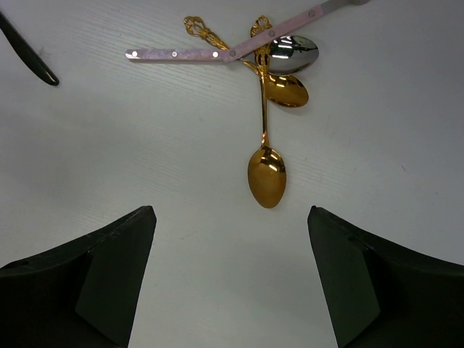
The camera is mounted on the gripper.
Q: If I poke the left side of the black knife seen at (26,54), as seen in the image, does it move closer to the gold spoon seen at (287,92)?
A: Yes.
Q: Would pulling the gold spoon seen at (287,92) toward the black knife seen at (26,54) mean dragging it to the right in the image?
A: No.
